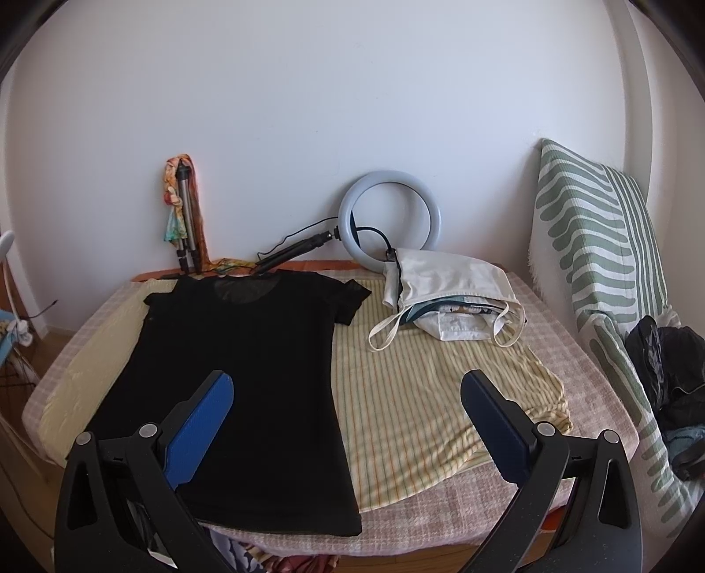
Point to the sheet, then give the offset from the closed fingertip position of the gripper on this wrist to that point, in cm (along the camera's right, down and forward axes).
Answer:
(423, 388), offset (10.5, 9.8, 23.4)

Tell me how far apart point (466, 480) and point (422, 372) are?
0.18 metres

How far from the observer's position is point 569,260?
1.636ft

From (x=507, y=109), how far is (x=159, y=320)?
0.98 m

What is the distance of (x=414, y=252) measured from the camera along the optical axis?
58.9 centimetres

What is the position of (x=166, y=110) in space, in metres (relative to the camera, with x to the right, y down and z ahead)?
(-0.471, -0.474, 0.451)

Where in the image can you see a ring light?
(390, 221)

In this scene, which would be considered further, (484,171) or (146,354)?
(484,171)

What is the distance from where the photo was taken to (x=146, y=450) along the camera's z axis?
49 mm

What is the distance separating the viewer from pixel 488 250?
74.5 cm

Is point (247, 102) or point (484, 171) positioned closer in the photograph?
point (247, 102)

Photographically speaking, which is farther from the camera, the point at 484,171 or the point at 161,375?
the point at 484,171

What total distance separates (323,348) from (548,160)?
75.7cm

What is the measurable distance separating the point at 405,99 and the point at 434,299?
474mm

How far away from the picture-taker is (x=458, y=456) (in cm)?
26.2

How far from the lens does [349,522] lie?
19.7 centimetres

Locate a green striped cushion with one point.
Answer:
(599, 247)

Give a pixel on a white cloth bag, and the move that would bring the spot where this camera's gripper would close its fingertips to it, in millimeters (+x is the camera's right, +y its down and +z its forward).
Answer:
[450, 291], offset (184, -42, 348)

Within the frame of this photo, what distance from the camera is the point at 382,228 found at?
0.71m

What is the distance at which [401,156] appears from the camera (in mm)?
593

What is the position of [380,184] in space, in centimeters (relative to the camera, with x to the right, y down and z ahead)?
(7.7, -27.9, 64.7)
